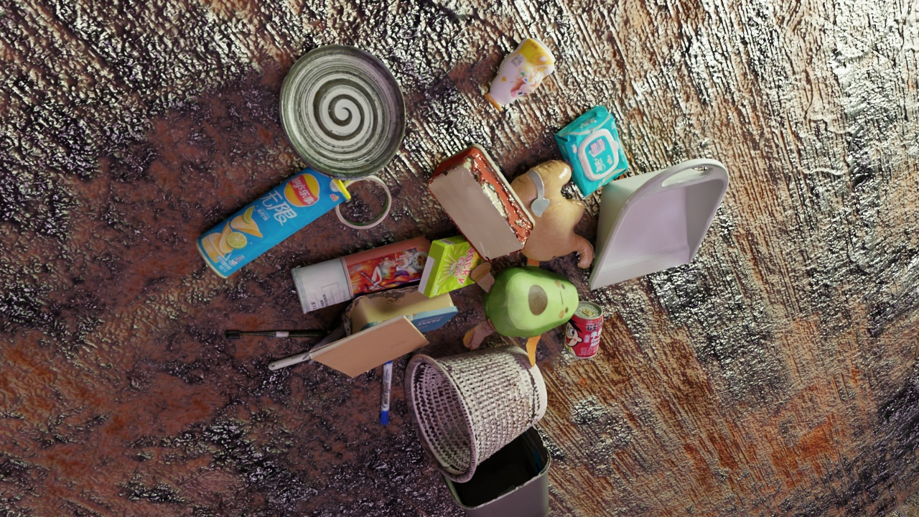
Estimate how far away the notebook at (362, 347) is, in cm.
105.0
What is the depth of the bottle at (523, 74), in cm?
95.3
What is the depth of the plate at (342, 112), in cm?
88.8
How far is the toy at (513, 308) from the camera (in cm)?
113.9
